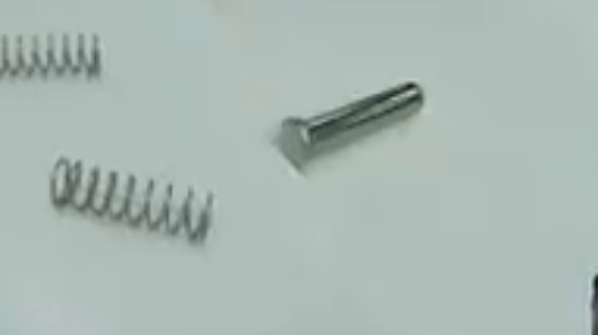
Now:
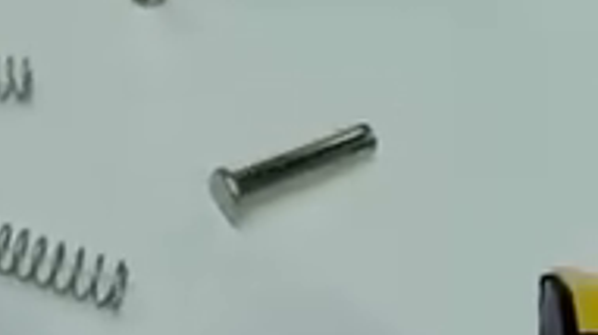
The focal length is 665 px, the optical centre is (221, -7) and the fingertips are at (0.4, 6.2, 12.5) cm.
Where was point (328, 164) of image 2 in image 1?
[383, 118]
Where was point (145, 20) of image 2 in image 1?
[197, 7]
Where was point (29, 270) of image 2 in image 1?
[121, 208]
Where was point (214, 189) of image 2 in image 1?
[280, 139]
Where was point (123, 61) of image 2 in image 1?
[180, 42]
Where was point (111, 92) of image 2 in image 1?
[174, 65]
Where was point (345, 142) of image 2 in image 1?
[397, 99]
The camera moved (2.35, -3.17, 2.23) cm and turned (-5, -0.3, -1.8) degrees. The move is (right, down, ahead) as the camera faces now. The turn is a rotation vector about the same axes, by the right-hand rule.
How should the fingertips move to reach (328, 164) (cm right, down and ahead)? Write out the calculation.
In image 1: (383, 118)
Lens distortion: small
With the camera's turn undone = (383, 118) rotated by (5, 0.3, 1.8) degrees = (382, 64)
Parallax in y = 64 - 164 = -100 px
Pixels from centre = 64 - (-7) = 71 px
Depth = (focal length * move down - pixels from centre * move ahead) / parallax = (665 * (-3.17) - 71 * 2.23) / (-100) = (-2108.05 - 158.33) / (-100) = -2266.38 / (-100) = 22.7 cm
Right of the camera ~ 3.8 cm
Down from the camera ~ 6.1 cm
Offset = (right, down, depth) - fingertips = (3.8, 6.1, 22.7) - (0.4, 6.2, 12.5) = (3.4, -0.1, 10.2) cm
Between the fingers? no
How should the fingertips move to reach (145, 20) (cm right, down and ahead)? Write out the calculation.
In image 1: (197, 7)
Lens distortion: small
With the camera's turn undone = (197, 7) rotated by (5, 0.3, 1.8) degrees = (201, -52)
Parallax in y = -52 - 20 = -72 px
Pixels from centre = -52 - (-7) = -45 px
Depth = (focal length * move down - pixels from centre * move ahead) / parallax = (665 * (-3.17) - (-45) * 2.23) / (-72) = (-2108.05 - (-100.35)) / (-72) = -2007.7 / (-72) = 27.9 cm
Right of the camera = (x - centre x) * depth / focal length = (145 - 221) * 27.9 / 665 = -3.2 cm
Down from the camera = (y - centre y) * depth / focal length = (20 - (-7)) * 27.9 / 665 = 1.1 cm
Offset = (right, down, depth) - fingertips = (-3.2, 1.1, 27.9) - (0.4, 6.2, 12.5) = (-3.6, -5.1, 15.4) cm
Between the fingers? no
